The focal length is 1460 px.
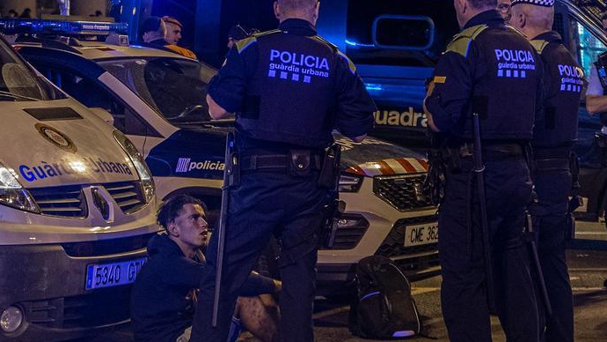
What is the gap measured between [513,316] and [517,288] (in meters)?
0.13

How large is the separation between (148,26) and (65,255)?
16.0 ft

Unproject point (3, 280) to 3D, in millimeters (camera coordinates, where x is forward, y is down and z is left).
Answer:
(6697, 497, 1362)

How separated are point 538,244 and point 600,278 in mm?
3837

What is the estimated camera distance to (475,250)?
622cm

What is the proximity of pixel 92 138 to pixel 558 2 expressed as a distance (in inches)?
201

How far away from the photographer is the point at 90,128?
7655mm

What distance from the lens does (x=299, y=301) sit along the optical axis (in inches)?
250

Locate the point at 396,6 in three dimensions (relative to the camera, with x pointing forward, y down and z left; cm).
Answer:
(1191, -134, -76)

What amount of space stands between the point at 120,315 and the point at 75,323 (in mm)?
317

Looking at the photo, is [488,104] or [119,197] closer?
[488,104]

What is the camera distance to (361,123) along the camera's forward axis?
6488 millimetres

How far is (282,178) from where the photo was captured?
20.7ft

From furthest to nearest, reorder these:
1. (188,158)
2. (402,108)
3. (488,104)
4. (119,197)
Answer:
1. (402,108)
2. (188,158)
3. (119,197)
4. (488,104)

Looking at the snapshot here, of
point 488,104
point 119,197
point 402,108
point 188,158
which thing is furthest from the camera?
point 402,108

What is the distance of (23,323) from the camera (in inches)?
268

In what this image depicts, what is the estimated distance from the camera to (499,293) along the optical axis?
6.49 meters

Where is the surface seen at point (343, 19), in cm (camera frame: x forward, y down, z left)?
(1210, -125, -33)

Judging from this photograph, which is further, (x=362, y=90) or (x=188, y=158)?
(x=188, y=158)

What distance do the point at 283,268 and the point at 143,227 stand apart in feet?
4.06

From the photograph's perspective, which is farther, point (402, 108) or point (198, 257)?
point (402, 108)

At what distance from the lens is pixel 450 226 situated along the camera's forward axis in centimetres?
627

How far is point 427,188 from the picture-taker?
6400 millimetres
